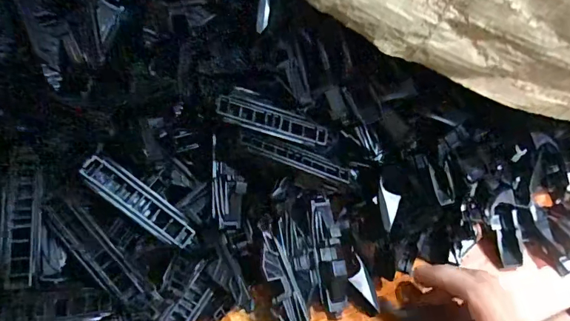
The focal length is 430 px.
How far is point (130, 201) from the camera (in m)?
0.249
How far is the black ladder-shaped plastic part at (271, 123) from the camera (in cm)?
27.0
